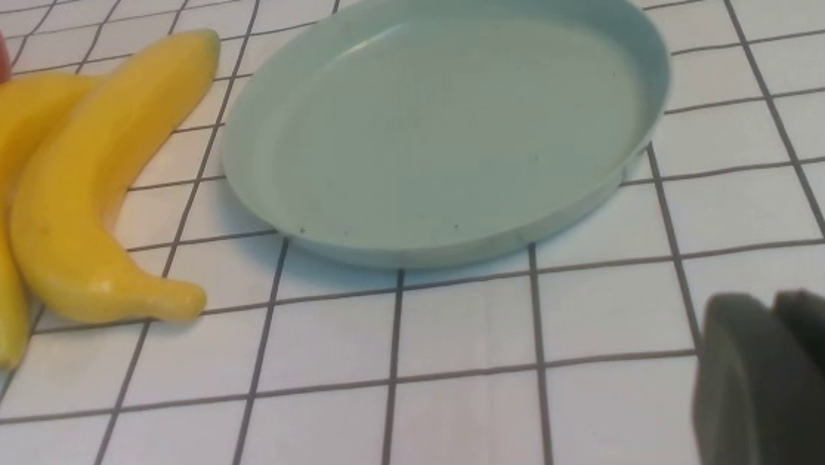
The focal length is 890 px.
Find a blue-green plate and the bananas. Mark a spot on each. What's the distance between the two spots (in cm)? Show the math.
Blue-green plate: at (447, 119), depth ≈ 40.7 cm
Bananas: at (85, 179), depth ≈ 37.6 cm
Gap across the image ≈ 15.4 cm
Depth gap = 40.7 - 37.6 = 3.1 cm
Total distance = √(gap across the image² + depth gap²) = √(15.4² + 3.1²) = 15.7 cm
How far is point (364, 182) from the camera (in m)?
0.385
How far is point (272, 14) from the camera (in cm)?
52.7
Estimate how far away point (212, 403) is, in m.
0.317
